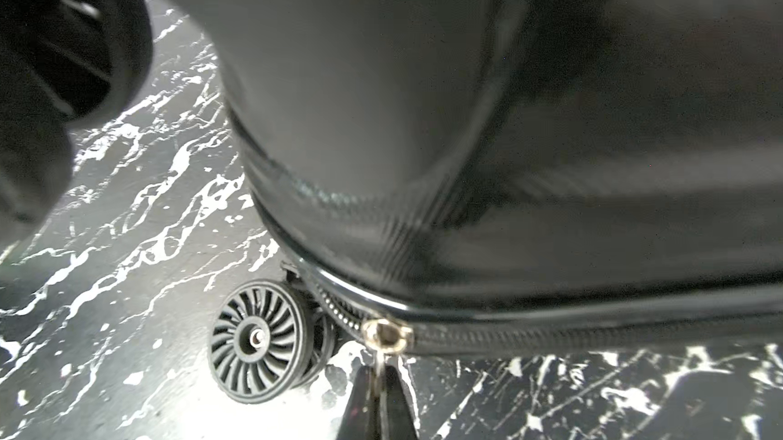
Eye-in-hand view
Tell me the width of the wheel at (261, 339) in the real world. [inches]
2.3 inches
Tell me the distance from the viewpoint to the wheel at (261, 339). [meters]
0.161 meters
